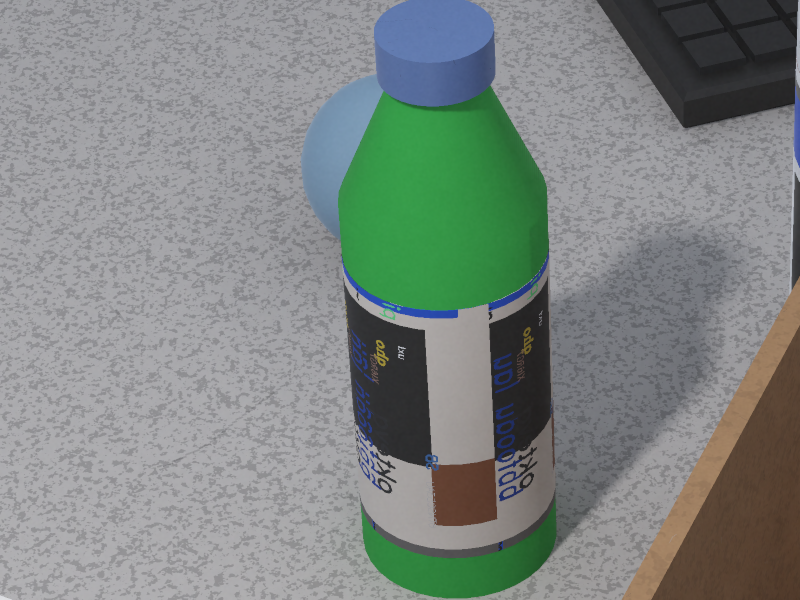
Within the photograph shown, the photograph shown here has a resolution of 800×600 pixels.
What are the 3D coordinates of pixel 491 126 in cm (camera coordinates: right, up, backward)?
(2.3, 4.4, -83.9)

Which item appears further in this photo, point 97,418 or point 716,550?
point 97,418

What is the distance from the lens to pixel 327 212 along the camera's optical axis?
3.323ft

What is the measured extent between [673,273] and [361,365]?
6.81 inches

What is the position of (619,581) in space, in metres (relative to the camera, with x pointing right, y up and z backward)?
(0.060, -0.077, -0.916)

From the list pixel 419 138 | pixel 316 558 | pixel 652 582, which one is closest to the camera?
pixel 652 582

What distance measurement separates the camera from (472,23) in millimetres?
832

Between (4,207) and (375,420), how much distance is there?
0.226 metres

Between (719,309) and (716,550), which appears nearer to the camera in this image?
(716,550)

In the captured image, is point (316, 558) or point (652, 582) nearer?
point (652, 582)

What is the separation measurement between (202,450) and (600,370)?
0.120 meters

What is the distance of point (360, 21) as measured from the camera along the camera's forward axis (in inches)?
44.97

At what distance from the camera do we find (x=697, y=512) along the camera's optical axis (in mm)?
757

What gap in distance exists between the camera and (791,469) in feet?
2.733

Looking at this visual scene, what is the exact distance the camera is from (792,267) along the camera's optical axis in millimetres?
962

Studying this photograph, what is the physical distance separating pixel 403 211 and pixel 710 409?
0.167m

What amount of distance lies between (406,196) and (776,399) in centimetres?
10.8

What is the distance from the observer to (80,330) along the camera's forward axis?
101.5cm

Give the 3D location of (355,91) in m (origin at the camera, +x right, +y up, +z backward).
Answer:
(-0.013, 0.063, -1.012)

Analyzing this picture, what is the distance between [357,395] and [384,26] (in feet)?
0.362

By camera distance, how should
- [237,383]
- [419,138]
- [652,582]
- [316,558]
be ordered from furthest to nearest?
[237,383]
[316,558]
[419,138]
[652,582]

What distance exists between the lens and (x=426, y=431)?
87.8cm

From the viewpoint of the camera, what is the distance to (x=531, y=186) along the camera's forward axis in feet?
2.795
